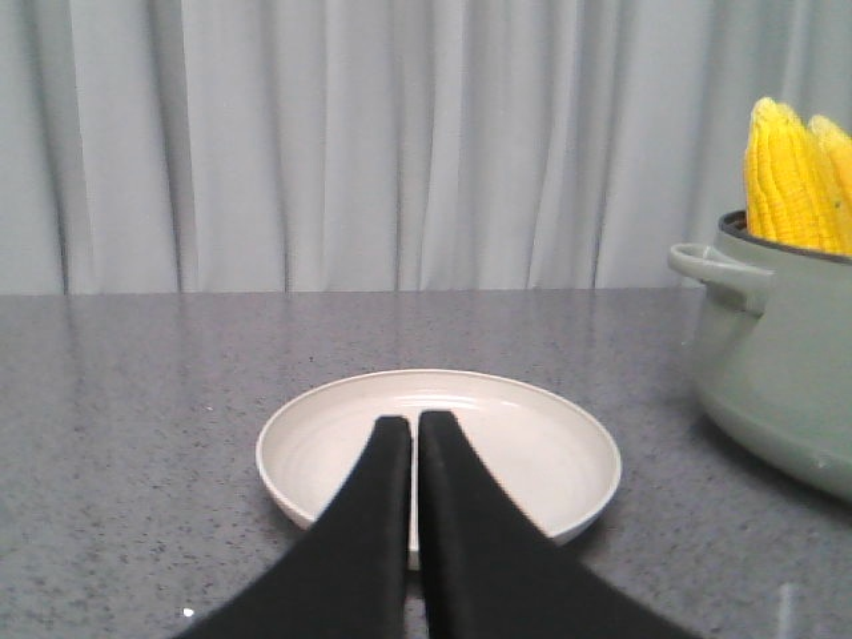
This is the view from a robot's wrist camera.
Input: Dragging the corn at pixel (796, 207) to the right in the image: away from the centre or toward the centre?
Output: Away from the centre.
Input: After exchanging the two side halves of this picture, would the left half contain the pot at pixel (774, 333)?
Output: Yes.
